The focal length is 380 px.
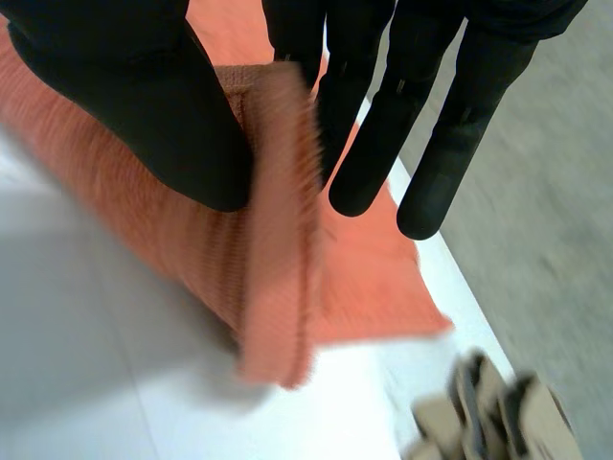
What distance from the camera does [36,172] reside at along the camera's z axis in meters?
0.131

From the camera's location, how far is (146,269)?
0.474ft

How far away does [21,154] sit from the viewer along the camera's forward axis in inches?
5.12
